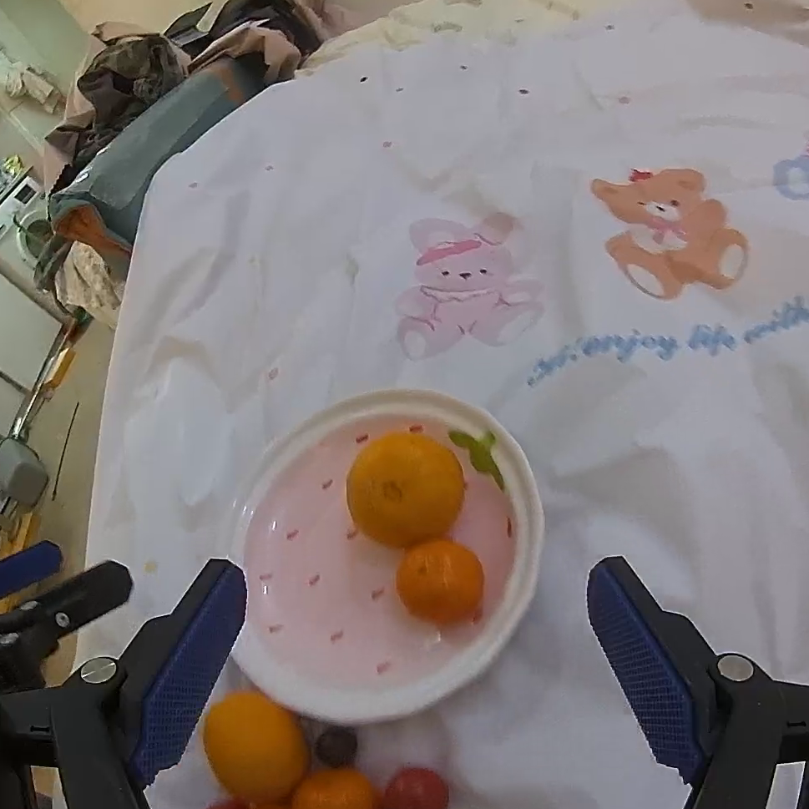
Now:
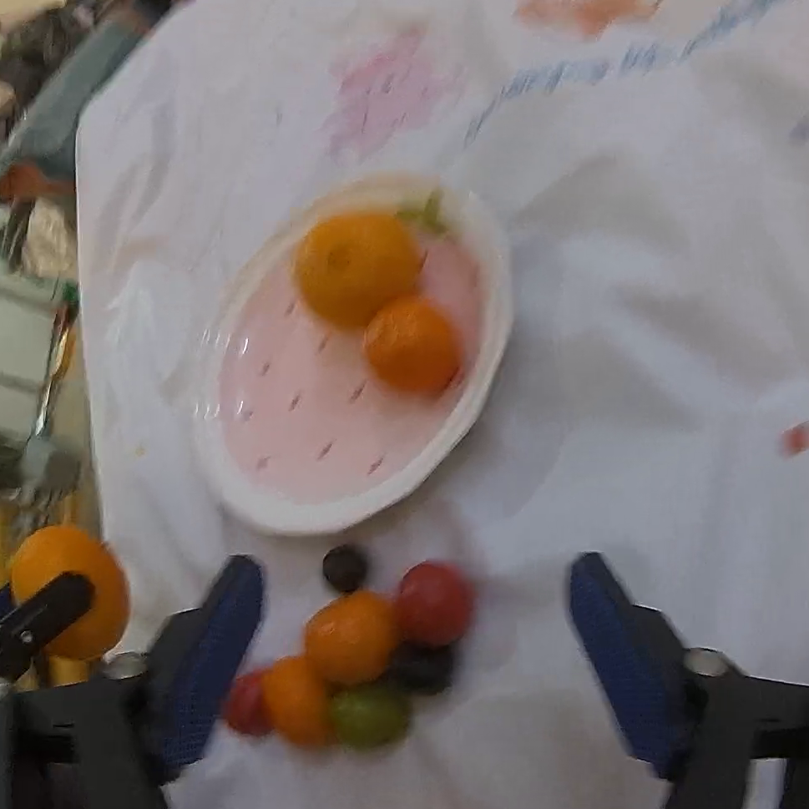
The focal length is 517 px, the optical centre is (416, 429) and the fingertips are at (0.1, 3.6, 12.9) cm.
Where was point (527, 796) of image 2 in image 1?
out of view
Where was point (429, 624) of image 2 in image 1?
out of view
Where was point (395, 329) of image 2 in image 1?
[433, 574]
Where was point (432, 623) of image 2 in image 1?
out of view
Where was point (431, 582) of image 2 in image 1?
[416, 781]
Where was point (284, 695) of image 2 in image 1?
out of view
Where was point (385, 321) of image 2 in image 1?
[425, 560]
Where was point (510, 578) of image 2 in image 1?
[485, 792]
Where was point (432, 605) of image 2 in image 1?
[413, 799]
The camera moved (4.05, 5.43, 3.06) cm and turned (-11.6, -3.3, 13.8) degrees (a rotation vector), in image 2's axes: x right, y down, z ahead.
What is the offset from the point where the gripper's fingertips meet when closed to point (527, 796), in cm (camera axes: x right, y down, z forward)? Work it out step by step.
Same point in image 1: out of view, so can't triangulate
Estimated depth: about 14.3 cm
Right of the camera: about 3.8 cm
Down from the camera: about 12.8 cm
From the fingertips = (right, down, depth) - fingertips = (3.8, 12.8, 14.3) - (0.1, 3.6, 12.9) = (3.7, 9.2, 1.4) cm
Between the fingers? no
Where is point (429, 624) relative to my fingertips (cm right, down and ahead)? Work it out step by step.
Same point in image 1: out of view, so can't triangulate
Estimated depth: about 18.1 cm
Right of the camera: about 0.5 cm
Down from the camera: about 7.2 cm
From the fingertips = (right, down, depth) - fingertips = (0.5, 7.2, 18.1) - (0.1, 3.6, 12.9) = (0.4, 3.6, 5.2) cm
Between the fingers? no
